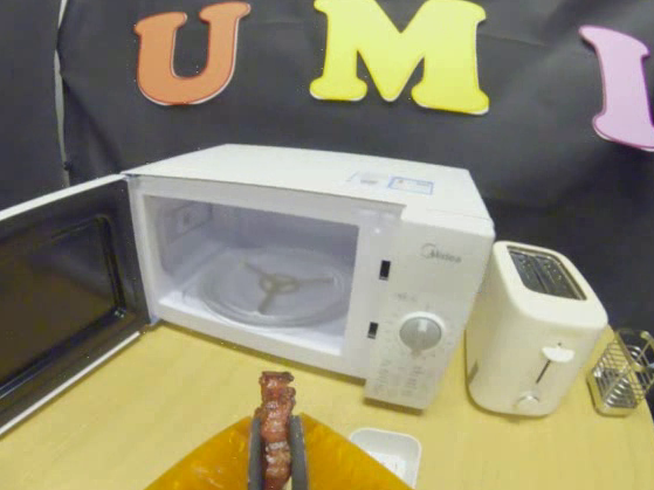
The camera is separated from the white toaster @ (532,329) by 348 mm.
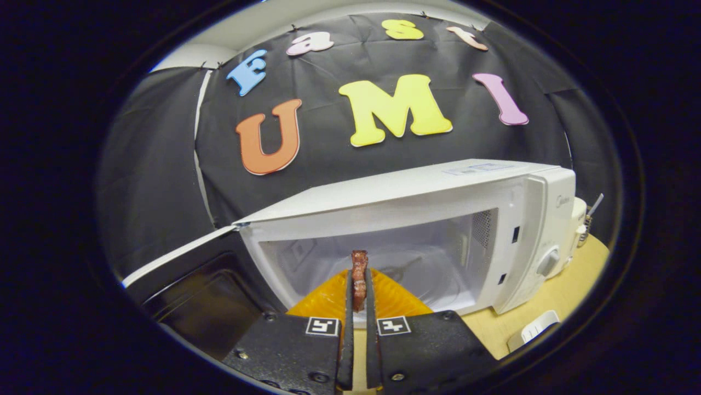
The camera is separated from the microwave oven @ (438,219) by 146 mm.
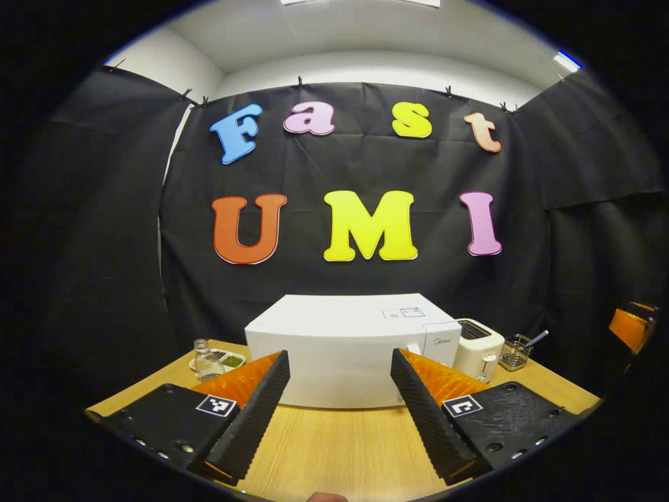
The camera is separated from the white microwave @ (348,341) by 339 mm.
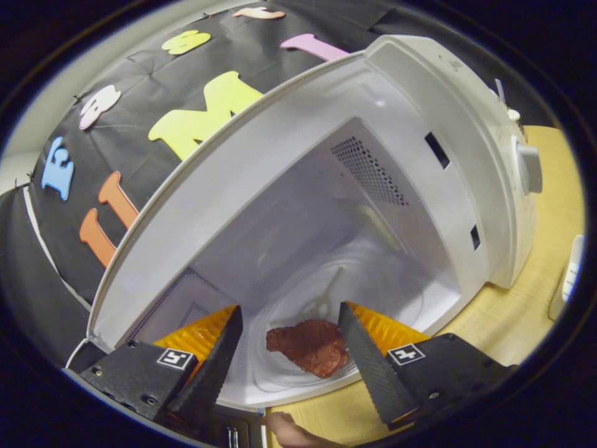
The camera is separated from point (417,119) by 79 mm.
